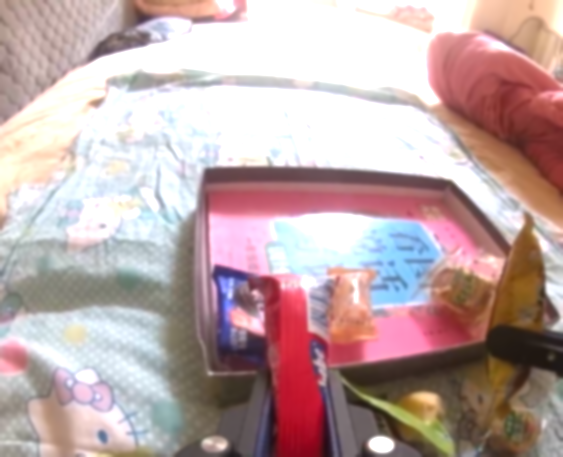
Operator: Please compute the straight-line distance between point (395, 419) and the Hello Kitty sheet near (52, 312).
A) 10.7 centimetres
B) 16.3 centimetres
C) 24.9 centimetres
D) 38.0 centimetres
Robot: C
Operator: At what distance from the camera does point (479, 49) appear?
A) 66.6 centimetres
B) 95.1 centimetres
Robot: A
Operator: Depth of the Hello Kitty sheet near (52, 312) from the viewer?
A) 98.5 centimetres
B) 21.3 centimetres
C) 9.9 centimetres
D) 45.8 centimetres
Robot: B
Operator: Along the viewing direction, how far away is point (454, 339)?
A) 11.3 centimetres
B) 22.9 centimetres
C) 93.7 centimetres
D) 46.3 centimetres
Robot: B
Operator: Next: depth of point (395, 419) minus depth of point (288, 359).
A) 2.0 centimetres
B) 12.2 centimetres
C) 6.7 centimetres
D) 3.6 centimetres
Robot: D
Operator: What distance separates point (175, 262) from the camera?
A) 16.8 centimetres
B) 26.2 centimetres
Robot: B
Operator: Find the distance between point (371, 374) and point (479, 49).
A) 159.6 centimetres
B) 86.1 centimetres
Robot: B
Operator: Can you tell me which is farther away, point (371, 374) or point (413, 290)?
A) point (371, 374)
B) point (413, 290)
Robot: B
